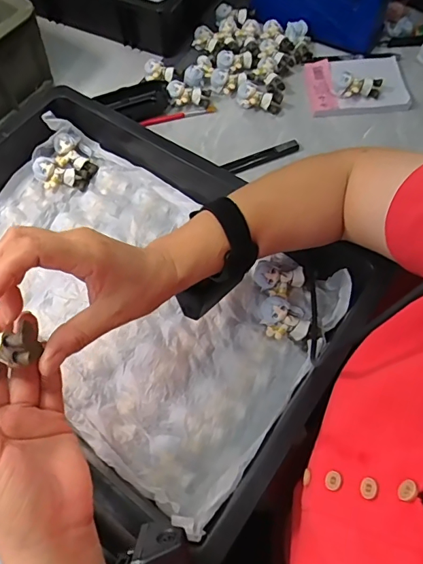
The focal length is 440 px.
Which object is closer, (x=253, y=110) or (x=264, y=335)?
(x=264, y=335)

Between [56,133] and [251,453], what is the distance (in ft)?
1.349

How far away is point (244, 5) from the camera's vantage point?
1.881 ft

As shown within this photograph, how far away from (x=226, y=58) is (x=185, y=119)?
0.308 feet

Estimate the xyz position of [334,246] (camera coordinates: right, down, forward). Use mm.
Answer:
(113, -32, 405)

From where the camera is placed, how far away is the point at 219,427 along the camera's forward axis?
396mm

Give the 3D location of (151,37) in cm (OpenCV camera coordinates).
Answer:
(-8.2, -33.4, 58.9)

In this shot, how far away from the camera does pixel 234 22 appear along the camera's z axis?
0.583 metres

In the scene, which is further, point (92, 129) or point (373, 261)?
point (92, 129)

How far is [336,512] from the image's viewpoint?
264mm

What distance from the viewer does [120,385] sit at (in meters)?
0.416

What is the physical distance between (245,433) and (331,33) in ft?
1.585

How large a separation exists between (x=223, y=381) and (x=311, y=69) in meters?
0.408

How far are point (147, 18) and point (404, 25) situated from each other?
12.65 inches

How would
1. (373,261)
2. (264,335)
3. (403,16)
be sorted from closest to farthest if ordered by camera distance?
(373,261) < (264,335) < (403,16)

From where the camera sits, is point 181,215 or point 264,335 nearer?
point 264,335

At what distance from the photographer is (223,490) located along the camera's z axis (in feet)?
1.126

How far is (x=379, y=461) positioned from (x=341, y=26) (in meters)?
0.496

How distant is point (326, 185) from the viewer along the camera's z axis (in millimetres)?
360

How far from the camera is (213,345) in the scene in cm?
43.6

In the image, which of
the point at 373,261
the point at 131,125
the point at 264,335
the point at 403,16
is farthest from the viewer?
the point at 403,16

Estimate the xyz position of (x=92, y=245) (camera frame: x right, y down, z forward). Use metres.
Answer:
(-0.076, -0.023, 0.275)

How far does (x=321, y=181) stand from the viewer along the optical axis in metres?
0.362
